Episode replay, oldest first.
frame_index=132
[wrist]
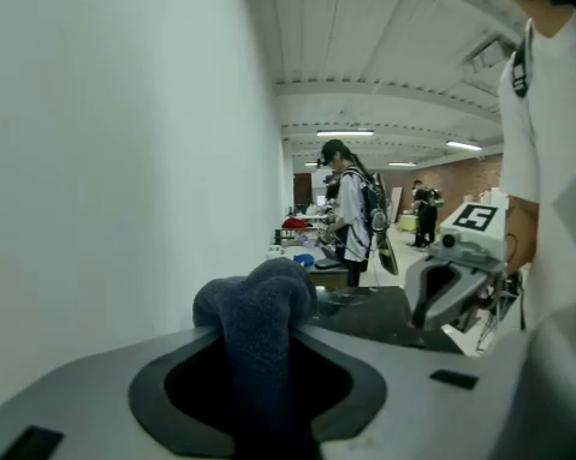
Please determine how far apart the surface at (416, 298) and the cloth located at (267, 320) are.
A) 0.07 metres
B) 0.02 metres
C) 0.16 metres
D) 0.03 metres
C
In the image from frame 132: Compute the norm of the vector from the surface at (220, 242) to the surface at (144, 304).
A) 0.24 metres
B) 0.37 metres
A
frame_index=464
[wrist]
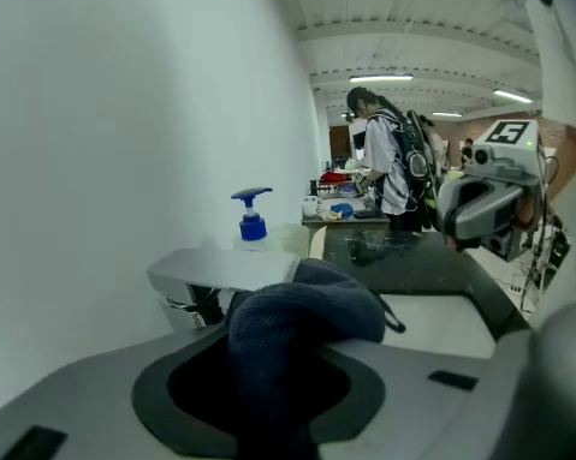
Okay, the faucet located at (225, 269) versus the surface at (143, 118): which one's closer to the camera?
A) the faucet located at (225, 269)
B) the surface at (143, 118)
A
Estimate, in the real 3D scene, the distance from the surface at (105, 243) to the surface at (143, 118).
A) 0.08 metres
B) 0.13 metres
B
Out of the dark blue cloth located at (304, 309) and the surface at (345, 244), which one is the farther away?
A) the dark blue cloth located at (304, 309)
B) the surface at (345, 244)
B
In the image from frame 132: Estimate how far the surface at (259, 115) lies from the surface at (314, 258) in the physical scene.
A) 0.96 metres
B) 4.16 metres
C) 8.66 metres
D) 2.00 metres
A
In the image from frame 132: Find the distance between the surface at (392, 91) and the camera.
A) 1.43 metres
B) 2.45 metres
B
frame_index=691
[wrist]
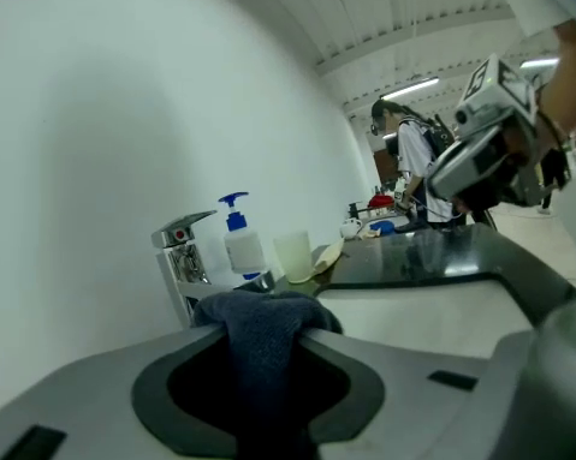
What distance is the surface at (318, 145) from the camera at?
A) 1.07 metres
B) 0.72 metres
A
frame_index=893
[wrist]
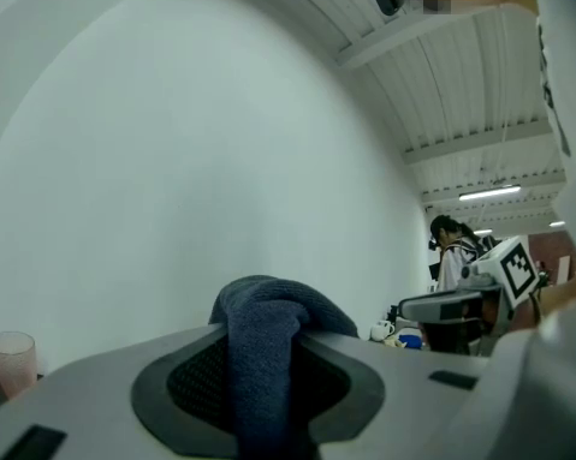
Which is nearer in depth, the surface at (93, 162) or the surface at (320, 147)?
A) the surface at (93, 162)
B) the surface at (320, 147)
A
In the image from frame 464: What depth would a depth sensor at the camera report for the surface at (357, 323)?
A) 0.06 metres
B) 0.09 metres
B
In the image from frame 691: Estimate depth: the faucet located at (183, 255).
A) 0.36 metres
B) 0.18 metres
B
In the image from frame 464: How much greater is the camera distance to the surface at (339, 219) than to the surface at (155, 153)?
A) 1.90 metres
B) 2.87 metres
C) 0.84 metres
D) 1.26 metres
C
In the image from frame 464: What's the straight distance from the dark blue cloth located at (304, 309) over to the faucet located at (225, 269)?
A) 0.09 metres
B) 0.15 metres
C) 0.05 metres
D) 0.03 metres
C
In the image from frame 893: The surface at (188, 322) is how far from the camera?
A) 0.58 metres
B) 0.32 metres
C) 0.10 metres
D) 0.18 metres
B
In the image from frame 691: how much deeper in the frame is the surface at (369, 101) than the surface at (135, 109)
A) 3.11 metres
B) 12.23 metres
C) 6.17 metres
A
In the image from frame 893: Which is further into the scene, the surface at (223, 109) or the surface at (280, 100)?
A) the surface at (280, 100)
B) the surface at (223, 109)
A
